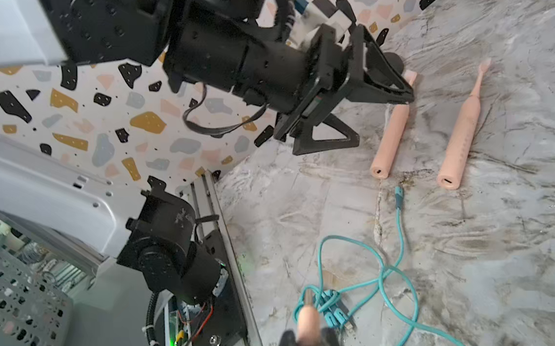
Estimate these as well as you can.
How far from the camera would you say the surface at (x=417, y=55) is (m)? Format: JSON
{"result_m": 0.572}
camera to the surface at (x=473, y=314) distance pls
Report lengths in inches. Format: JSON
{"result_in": 10.4}
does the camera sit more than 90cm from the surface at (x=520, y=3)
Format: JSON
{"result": false}
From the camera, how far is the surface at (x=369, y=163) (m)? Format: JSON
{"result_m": 0.460}
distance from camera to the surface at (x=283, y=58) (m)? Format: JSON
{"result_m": 0.271}
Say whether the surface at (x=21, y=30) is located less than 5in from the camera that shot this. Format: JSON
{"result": false}
